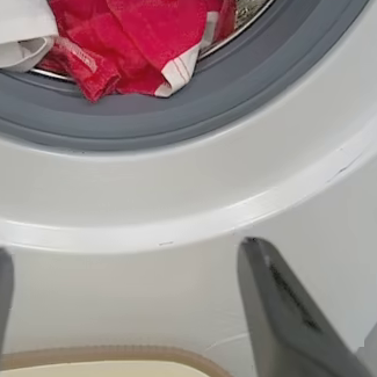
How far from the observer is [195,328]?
469 millimetres

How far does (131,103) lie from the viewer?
36.0 centimetres

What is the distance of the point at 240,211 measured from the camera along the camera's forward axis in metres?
0.399

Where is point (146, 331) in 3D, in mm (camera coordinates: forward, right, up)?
(459, -34, -114)

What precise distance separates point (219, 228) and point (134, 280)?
0.075 m

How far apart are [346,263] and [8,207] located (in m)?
0.255

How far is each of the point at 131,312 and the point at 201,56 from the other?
202 millimetres

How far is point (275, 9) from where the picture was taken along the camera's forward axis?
35.4 centimetres

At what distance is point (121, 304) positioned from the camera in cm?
43.3

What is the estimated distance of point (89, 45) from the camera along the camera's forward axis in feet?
1.246

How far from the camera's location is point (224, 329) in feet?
1.561

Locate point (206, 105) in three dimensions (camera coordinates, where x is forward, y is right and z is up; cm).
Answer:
(35.1, 1.0, 5.1)

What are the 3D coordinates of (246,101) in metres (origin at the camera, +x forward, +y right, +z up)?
(0.354, 0.036, 0.054)

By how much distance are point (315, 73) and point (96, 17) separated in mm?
149

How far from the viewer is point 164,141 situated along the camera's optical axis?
1.194 feet

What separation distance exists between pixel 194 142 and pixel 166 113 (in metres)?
0.031

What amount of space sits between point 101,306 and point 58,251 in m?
0.069

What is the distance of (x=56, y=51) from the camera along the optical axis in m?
0.387
